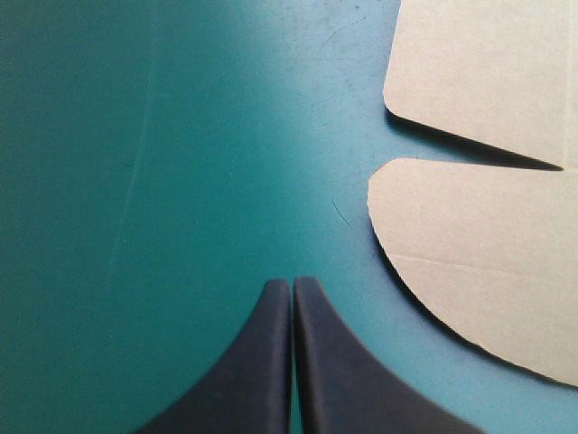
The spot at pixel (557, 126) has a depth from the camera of 24.9 cm.
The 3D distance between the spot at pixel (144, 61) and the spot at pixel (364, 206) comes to 21.3 cm.
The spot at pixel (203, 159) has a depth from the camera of 29.7 cm.
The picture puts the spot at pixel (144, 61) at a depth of 35.1 cm.
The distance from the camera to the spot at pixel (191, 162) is 29.8 cm.
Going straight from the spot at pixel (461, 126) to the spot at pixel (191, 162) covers 17.0 cm.
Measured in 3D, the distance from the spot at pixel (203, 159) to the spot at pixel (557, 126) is 21.1 cm.
